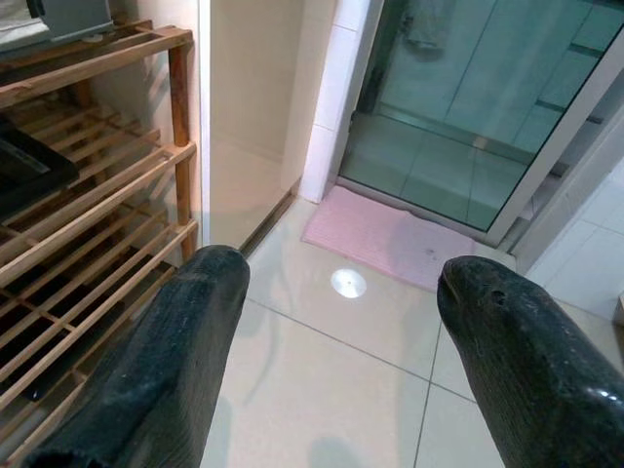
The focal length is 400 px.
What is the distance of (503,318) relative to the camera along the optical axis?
7.1 cm

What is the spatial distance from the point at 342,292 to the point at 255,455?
1.427 ft

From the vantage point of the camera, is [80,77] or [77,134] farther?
[77,134]

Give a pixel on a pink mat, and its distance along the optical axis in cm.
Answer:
(389,240), 119.6 cm

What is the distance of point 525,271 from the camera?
1.15 metres

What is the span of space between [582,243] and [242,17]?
97.2 centimetres

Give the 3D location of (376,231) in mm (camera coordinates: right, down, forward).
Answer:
(201, -4, 1216)

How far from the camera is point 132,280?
0.67 metres

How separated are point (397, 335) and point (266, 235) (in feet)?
1.50

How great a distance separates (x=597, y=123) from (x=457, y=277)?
3.801 feet

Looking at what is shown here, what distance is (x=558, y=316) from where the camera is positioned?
6.6cm

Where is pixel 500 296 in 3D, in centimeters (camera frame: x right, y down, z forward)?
(3.6, 1.2, 7.4)

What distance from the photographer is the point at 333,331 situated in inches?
37.50

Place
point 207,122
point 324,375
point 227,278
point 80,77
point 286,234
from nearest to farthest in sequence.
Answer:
point 227,278 < point 80,77 < point 207,122 < point 324,375 < point 286,234

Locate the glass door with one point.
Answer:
(467, 108)

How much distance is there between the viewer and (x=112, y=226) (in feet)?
2.39

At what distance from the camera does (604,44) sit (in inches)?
34.83

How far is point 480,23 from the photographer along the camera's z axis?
981mm

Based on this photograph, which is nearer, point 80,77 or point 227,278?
point 227,278
